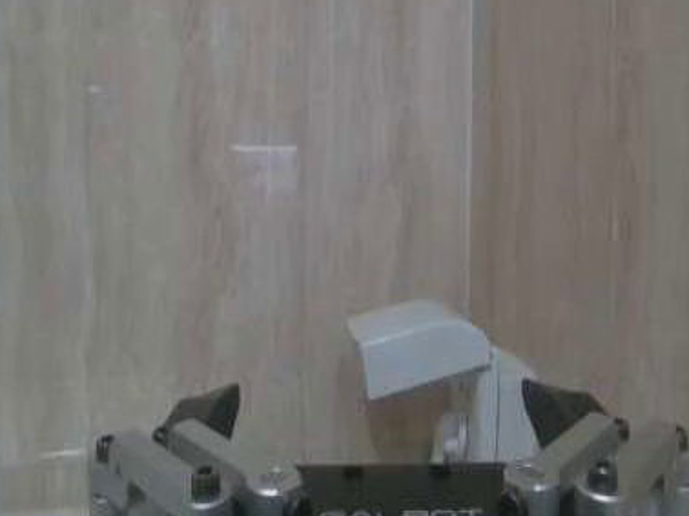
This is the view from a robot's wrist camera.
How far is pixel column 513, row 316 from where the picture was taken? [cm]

About 47.8 cm.

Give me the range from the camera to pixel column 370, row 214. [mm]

About 528 mm.

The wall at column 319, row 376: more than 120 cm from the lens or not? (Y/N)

N.

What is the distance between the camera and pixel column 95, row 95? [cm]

About 49.1 cm.

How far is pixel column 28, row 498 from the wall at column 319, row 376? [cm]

About 26.1 cm.

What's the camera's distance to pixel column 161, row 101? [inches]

About 19.7 in.

